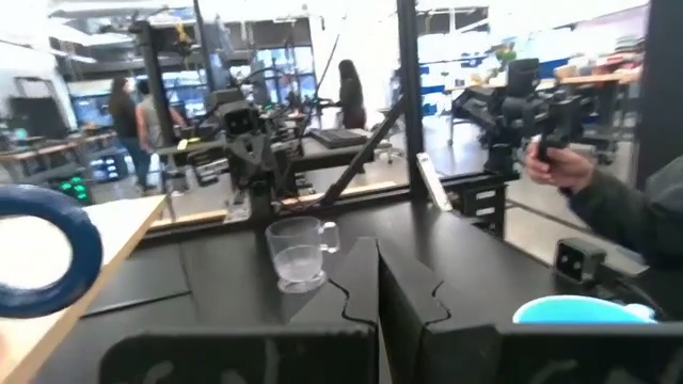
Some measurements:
Please tell me the depth of the point at (x=70, y=48) as seen from the camera. A rough figure will do.
4.5m

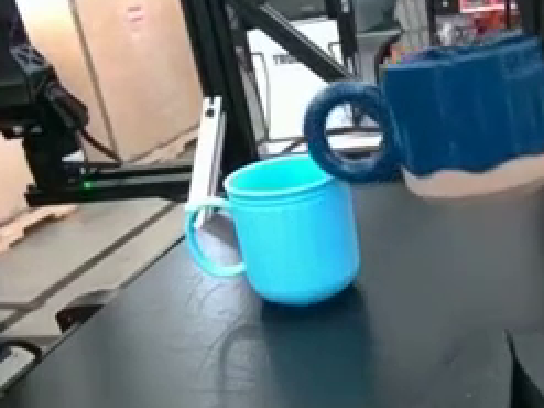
Please tell me the depth of the point at (x=133, y=230) as seen from the camera. A rough figure will do.
3.4m

